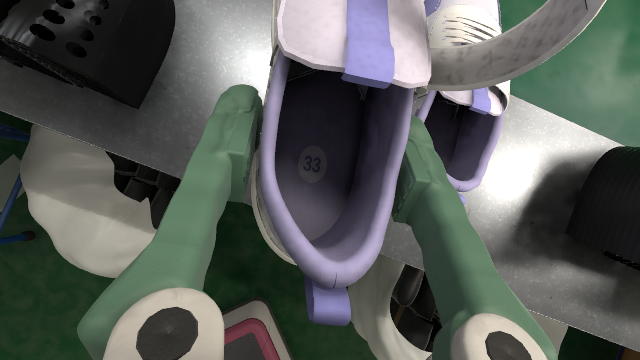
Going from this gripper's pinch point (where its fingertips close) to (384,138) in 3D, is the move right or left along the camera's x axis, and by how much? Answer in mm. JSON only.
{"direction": "right", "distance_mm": 24}

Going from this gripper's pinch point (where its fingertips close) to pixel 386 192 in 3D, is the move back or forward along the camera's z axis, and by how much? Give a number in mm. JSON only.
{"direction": "back", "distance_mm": 29}

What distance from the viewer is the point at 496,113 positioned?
212mm

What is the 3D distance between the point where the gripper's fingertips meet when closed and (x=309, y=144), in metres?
0.03

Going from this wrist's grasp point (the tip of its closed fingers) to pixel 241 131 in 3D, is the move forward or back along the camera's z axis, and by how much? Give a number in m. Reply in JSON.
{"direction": "back", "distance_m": 0.030}

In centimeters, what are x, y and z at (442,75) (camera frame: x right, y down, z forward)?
(4.7, -4.0, 12.0)

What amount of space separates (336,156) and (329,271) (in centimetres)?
9.0

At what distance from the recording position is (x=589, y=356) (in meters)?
1.21

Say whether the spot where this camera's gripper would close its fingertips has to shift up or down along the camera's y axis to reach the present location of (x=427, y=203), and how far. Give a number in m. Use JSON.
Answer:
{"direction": "down", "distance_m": 0.028}

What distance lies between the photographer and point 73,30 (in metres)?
0.19

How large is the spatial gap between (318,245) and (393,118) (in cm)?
6.8

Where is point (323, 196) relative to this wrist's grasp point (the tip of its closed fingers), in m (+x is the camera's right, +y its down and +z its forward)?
(0.000, 0.028, 0.027)

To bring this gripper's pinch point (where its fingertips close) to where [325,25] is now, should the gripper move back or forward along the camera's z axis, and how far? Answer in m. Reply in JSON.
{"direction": "back", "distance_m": 0.047}

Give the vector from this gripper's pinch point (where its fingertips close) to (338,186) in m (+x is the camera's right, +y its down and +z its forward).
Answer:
(0.008, 0.023, 0.028)

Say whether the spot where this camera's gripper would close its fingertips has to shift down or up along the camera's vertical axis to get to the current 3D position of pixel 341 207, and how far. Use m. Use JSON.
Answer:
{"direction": "down", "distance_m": 0.034}

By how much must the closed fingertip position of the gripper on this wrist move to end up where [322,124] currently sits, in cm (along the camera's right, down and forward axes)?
(0.0, -0.8, 2.6)

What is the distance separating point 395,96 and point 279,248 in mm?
82

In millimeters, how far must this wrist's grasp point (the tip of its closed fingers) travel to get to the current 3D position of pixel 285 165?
33

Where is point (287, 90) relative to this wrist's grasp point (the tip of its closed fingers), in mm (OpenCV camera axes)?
(-18, -25, 23)

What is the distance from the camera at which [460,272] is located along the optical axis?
0.268 feet
